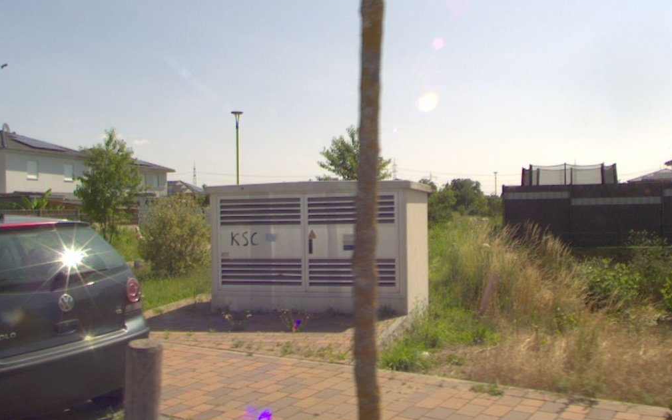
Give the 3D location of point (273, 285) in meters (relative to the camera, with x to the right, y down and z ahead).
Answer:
(-0.86, 1.01, 8.98)

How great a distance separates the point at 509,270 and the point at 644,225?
987cm

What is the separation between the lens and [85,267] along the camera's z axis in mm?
4992

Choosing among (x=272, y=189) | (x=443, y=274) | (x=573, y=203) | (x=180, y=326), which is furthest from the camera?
(x=573, y=203)

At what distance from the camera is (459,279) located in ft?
38.9

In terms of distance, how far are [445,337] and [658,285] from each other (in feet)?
37.6

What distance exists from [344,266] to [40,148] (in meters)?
44.6

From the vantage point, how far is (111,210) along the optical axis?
25.5 meters

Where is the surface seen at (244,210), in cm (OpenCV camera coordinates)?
(-126, 1, 904)

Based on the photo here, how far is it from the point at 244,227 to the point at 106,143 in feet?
58.6

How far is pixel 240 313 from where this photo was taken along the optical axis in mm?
8908

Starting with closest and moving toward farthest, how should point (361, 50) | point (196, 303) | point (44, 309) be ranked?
1. point (361, 50)
2. point (44, 309)
3. point (196, 303)

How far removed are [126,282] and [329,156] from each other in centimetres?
2310

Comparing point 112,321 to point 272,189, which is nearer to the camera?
point 112,321

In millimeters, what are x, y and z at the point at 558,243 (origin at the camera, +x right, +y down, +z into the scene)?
(5665, 831, 16590)

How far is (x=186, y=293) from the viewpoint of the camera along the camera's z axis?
1145 centimetres

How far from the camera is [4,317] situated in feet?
12.3

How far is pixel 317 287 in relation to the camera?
883 cm

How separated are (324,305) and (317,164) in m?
19.1

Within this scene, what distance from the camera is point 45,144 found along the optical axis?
48793 millimetres

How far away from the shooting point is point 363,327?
787cm

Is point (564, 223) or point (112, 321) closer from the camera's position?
point (112, 321)

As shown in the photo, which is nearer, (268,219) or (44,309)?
(44,309)
